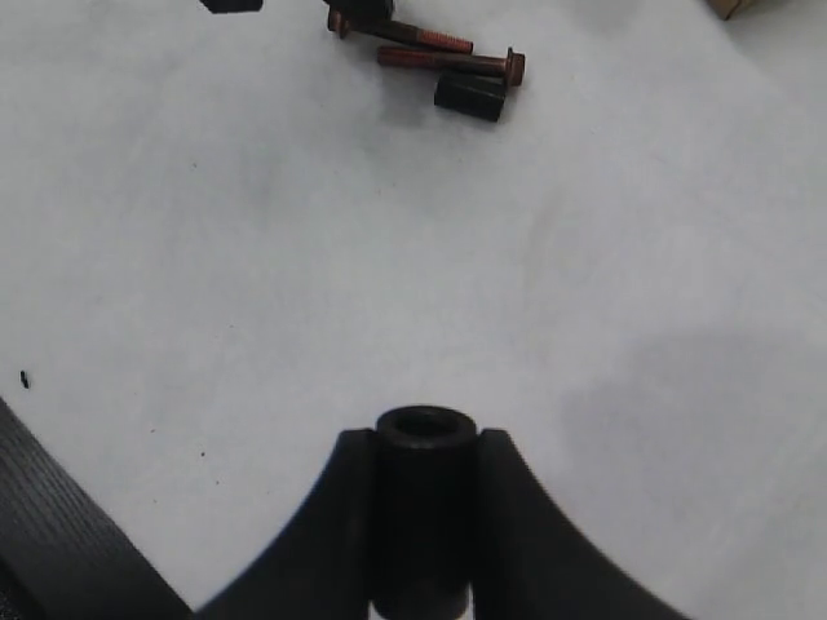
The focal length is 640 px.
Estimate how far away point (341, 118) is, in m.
0.315
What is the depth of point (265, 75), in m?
0.317
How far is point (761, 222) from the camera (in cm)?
31.7
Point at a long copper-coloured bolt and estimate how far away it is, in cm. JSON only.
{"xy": [394, 31], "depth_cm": 31.6}
